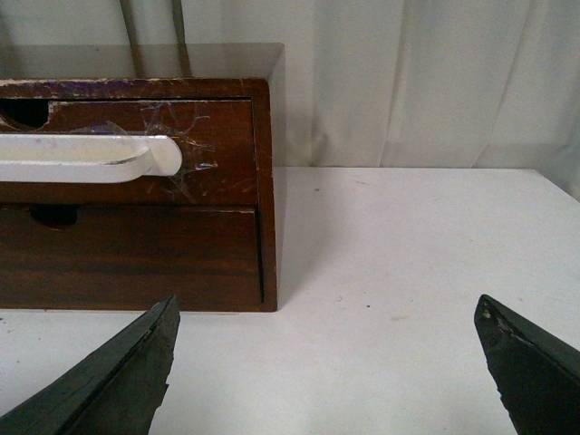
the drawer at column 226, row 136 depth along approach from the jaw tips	17.5 centimeters
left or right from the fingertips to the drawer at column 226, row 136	left
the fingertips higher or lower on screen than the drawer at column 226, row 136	lower
